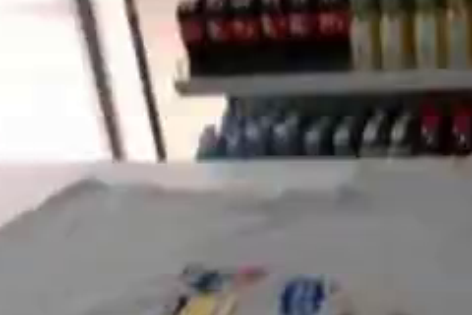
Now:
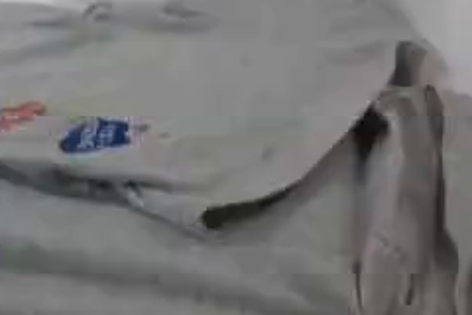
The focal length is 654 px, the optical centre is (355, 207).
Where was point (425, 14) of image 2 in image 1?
out of view
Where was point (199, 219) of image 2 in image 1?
out of view
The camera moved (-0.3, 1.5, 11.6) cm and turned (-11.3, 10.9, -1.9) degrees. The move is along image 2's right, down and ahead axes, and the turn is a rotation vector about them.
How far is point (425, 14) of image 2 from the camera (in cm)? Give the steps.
Same point in image 1: out of view, so can't triangulate
Depth by eye ≈ 52.9 cm
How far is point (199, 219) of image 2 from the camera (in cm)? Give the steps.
Same point in image 1: out of view, so can't triangulate
Depth by eye ≈ 28.5 cm
